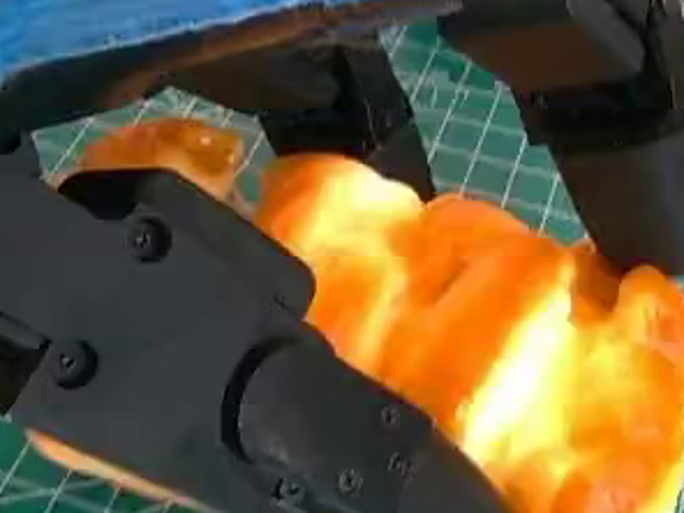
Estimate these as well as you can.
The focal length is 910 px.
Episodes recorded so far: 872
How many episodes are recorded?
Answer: So far, 872 episodes have been recorded.
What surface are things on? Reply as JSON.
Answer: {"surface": "green mat with white grid lines"}
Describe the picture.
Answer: Black gripper parts surround a lumpy orange object with bright yellow glowing areas on a green gridded mat, with something blue at the top left.
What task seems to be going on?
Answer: The gripper seems to be reaching for or grasping a lumpy, glowing orange object.
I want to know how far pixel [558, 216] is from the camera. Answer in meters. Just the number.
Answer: 0.194
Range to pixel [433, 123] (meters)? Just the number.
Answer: 0.211
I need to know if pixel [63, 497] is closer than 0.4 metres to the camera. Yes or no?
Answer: Yes
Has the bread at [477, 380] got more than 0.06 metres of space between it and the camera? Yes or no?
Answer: Yes
